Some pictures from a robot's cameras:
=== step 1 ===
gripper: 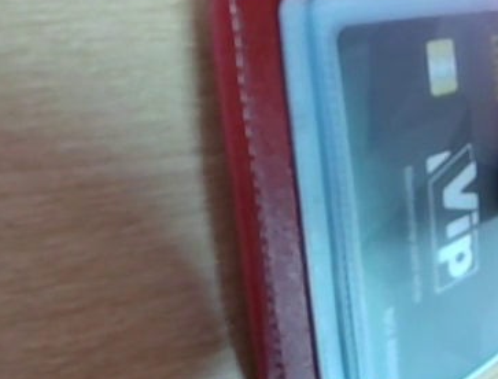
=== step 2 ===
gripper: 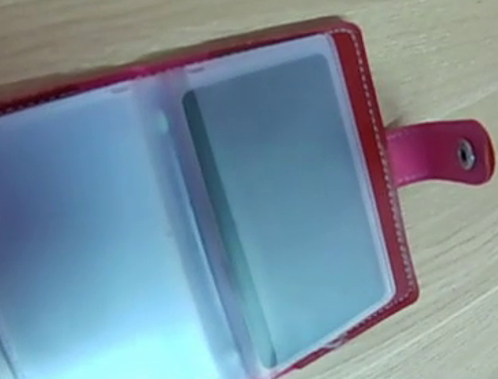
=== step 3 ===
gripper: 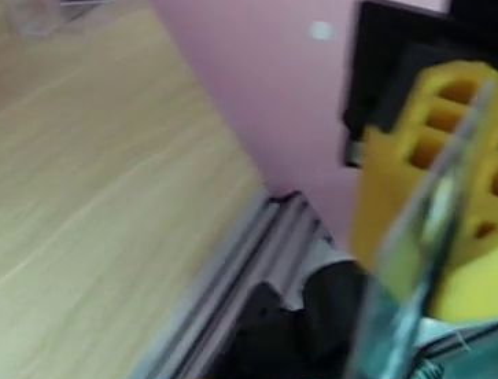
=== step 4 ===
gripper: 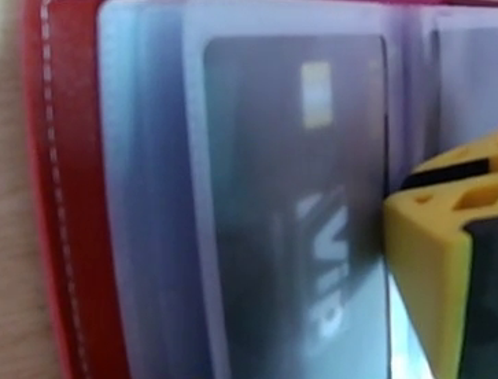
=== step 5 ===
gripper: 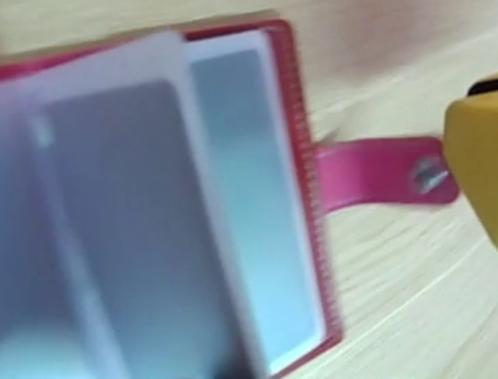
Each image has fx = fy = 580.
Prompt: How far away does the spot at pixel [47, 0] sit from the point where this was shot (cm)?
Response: 12.1 cm

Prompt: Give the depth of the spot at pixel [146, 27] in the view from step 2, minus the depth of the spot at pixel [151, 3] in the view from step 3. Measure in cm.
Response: -55.6 cm

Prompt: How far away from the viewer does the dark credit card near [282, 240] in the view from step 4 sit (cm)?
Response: 10.4 cm

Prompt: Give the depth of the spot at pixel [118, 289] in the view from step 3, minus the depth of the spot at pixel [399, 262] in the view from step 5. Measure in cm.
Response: 19.5 cm

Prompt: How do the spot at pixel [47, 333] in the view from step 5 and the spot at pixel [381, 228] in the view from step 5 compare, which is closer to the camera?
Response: the spot at pixel [47, 333] in the view from step 5

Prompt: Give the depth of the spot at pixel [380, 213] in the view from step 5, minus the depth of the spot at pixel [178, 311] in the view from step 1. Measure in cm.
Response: 10.0 cm

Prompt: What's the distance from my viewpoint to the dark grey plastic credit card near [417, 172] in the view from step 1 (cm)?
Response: 11.2 cm

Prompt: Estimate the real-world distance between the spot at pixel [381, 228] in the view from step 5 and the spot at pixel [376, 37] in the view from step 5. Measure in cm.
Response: 6.8 cm

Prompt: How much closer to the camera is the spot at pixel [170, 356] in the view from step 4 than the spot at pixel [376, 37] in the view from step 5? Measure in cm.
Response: 9.9 cm

